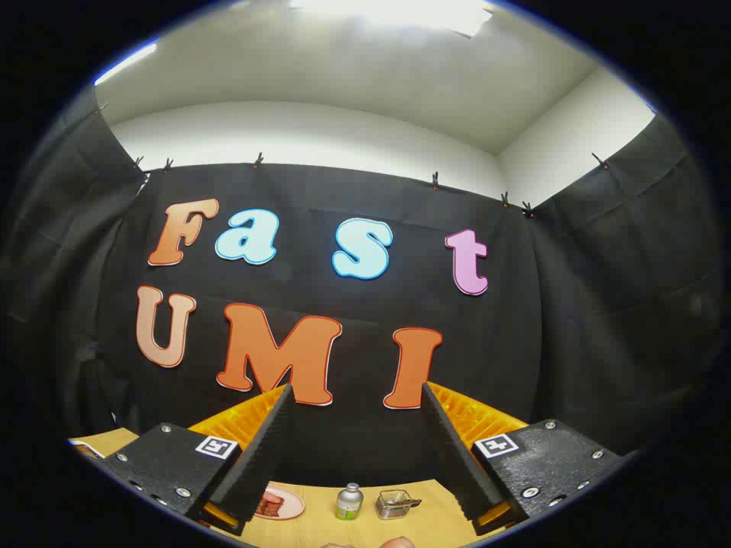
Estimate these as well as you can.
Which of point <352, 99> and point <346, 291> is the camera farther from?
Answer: point <352, 99>
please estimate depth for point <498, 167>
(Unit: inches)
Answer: 83.3
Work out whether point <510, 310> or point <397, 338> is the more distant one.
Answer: point <510, 310>
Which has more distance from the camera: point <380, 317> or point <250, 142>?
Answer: point <250, 142>
